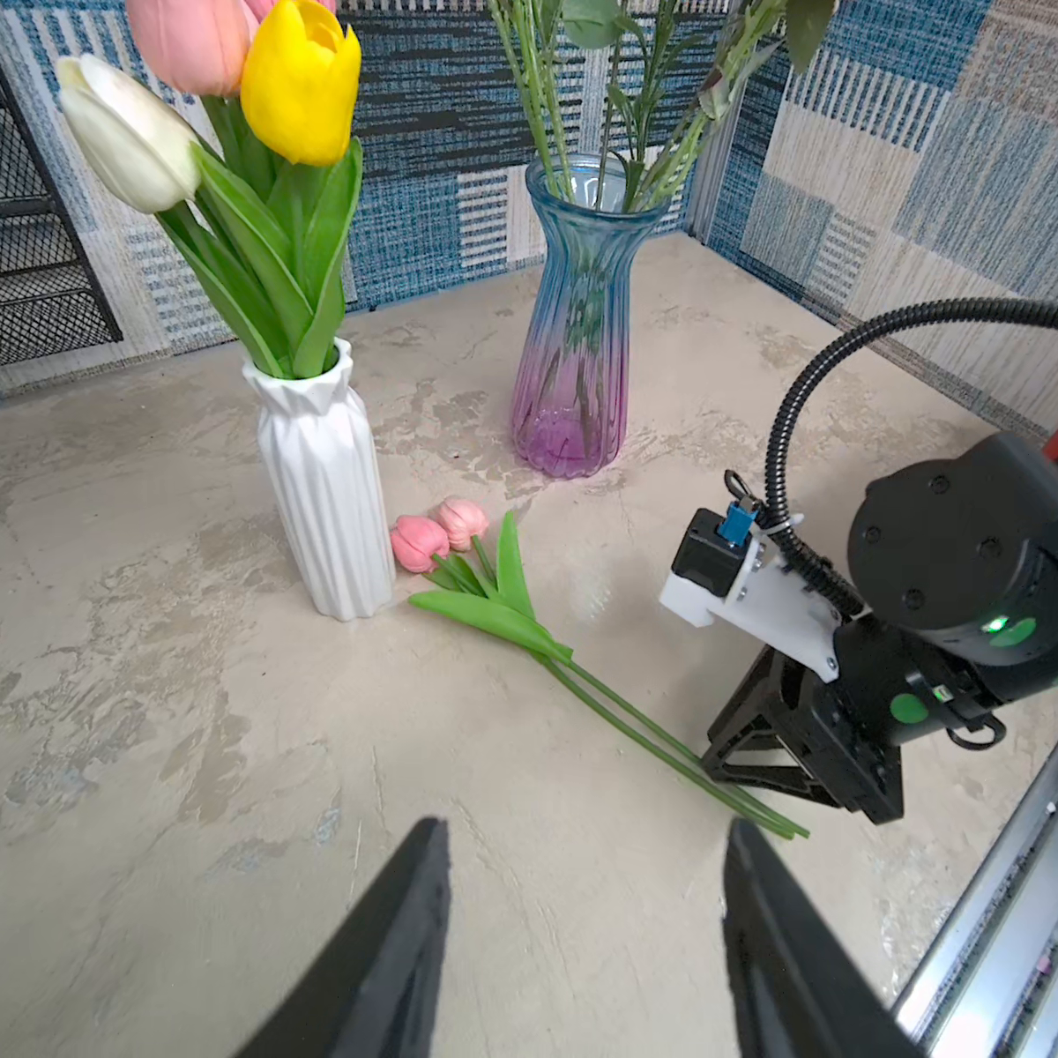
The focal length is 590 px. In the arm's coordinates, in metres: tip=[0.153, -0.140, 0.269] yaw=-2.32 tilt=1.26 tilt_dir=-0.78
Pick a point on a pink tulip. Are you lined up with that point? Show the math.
Pink tulip: at (416, 538)
Going straight down, the gripper lands at: (530, 1049)
Gap right in the image ≈ -0.102 m
Gap up in the image ≈ 0.255 m
Image right, in the arm's axes = (cos(yaw), sin(yaw)) = (cos(-2.32), sin(-2.32)) = (-0.681, -0.732)
Image up, in the arm's axes = (-sin(yaw), cos(yaw)) = (0.732, -0.681)
Move = gap right × image right + gap up × image up = -0.102 × (-0.681, -0.732) + 0.255 × (0.732, -0.681) = (0.256, -0.099) m
New position = tip + move = (0.153, -0.140) + (0.256, -0.099) = (0.409, -0.239) m
Length of the move = √(0.256² + (-0.099)²) = 0.274 m
Lined up (within 0.02 m)? 0.274 ≥ 0.02, so no
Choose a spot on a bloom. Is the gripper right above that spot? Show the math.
Bloom: at (134, 137)
Going straight down, the gripper lands at: (530, 1049)
Gap right in the image ≈ -0.148 m
Gap up in the image ≈ 0.175 m
Image right, in the arm's axes = (cos(yaw), sin(yaw)) = (cos(-2.32), sin(-2.32)) = (-0.681, -0.732)
Image up, in the arm's axes = (-sin(yaw), cos(yaw)) = (0.732, -0.681)
Move = gap right × image right + gap up × image up = -0.148 × (-0.681, -0.732) + 0.175 × (0.732, -0.681) = (0.229, -0.011) m
New position = tip + move = (0.153, -0.140) + (0.229, -0.011) = (0.382, -0.151) m
Length of the move = √(0.229² + (-0.011)²) = 0.229 m
Lined up (within 0.02 m)? 0.229 ≥ 0.02, so no
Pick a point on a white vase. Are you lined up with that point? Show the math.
White vase: at (316, 431)
Going straight down, the gripper lands at: (530, 1049)
Gap right in the image ≈ -0.132 m
Gap up in the image ≈ 0.212 m
Image right, in the arm's axes = (cos(yaw), sin(yaw)) = (cos(-2.32), sin(-2.32)) = (-0.681, -0.732)
Image up, in the arm's axes = (-sin(yaw), cos(yaw)) = (0.732, -0.681)
Move = gap right × image right + gap up × image up = -0.132 × (-0.681, -0.732) + 0.212 × (0.732, -0.681) = (0.245, -0.048) m
New position = tip + move = (0.153, -0.140) + (0.245, -0.048) = (0.398, -0.188) m
Length of the move = √(0.245² + (-0.048)²) = 0.250 m
Lined up (within 0.02 m)? 0.250 ≥ 0.02, so no
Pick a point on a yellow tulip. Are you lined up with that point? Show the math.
Yellow tulip: at (304, 56)
Going straight down, the gripper lands at: (530, 1049)
Gap right in the image ≈ -0.091 m
Gap up in the image ≈ 0.175 m
Image right, in the arm's axes = (cos(yaw), sin(yaw)) = (cos(-2.32), sin(-2.32)) = (-0.681, -0.732)
Image up, in the arm's axes = (-sin(yaw), cos(yaw)) = (0.732, -0.681)
Move = gap right × image right + gap up × image up = -0.091 × (-0.681, -0.732) + 0.175 × (0.732, -0.681) = (0.190, -0.053) m
New position = tip + move = (0.153, -0.140) + (0.190, -0.053) = (0.343, -0.193) m
Length of the move = √(0.190² + (-0.053)²) = 0.197 m
Lined up (within 0.02 m)? 0.197 ≥ 0.02, so no
